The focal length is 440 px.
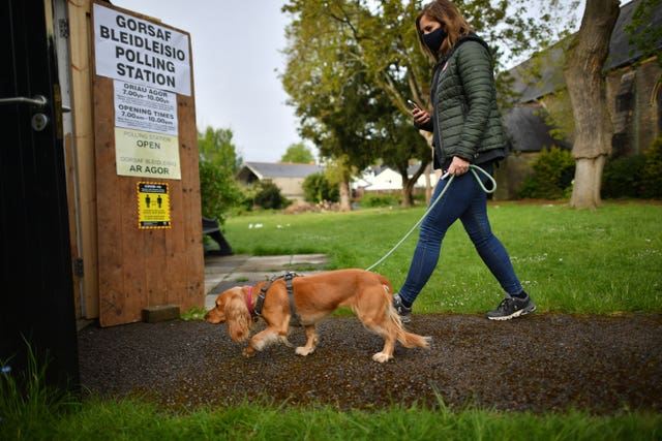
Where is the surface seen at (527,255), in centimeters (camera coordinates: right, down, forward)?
(297, 53, 665)

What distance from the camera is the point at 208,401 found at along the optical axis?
2373mm

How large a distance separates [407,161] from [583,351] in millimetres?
27228

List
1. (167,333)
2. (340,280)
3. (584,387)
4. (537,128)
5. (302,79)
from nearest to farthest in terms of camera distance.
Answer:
(584,387) → (340,280) → (167,333) → (302,79) → (537,128)

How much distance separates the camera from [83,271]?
13.4 feet

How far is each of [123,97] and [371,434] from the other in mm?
3634

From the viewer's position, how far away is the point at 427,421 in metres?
1.89

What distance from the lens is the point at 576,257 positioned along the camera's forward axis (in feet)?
19.9

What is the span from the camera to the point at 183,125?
14.6ft

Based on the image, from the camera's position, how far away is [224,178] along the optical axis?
877cm

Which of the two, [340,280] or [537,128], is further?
[537,128]

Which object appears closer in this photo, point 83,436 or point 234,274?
point 83,436

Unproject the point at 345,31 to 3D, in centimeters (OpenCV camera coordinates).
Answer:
(68, -858, 1991)

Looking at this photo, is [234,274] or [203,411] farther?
[234,274]

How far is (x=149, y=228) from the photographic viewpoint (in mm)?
4188

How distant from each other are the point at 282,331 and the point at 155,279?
1895 mm

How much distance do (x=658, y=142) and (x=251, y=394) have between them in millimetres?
23064

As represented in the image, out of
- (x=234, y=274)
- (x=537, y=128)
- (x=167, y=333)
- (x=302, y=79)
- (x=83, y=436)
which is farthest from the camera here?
(x=537, y=128)

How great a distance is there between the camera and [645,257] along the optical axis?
18.4 feet

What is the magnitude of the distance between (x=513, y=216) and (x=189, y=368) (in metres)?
13.3

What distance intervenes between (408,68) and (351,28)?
350 cm

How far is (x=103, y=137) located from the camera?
13.0ft

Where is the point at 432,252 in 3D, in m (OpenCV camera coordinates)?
(0.80, 0.25, 3.46)
